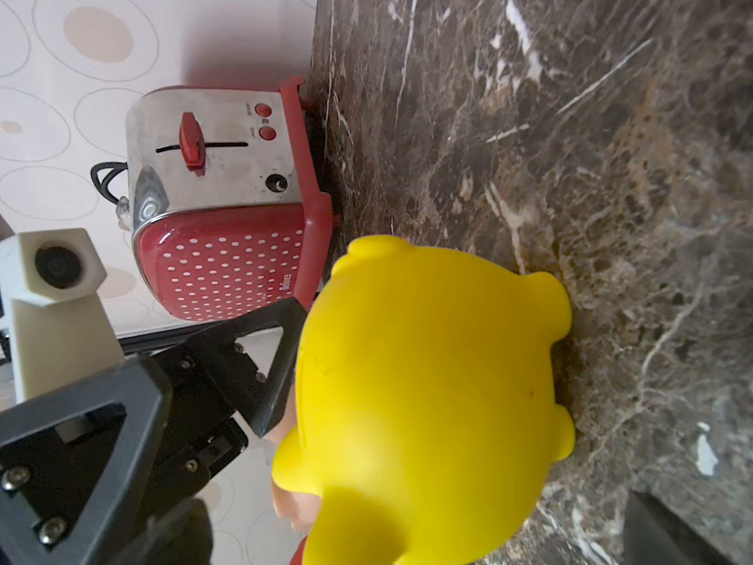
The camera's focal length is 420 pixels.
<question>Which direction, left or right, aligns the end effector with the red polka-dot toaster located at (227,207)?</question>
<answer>Left.</answer>
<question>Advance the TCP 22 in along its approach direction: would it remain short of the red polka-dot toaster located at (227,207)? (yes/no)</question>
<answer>No.</answer>
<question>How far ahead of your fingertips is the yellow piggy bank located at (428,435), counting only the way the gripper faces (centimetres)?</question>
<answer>3.2 cm.</answer>
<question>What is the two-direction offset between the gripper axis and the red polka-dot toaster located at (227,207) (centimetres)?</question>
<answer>Left: 17.8 cm and down: 3.2 cm.</answer>
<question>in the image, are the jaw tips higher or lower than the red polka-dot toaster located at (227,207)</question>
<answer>Lower.</answer>
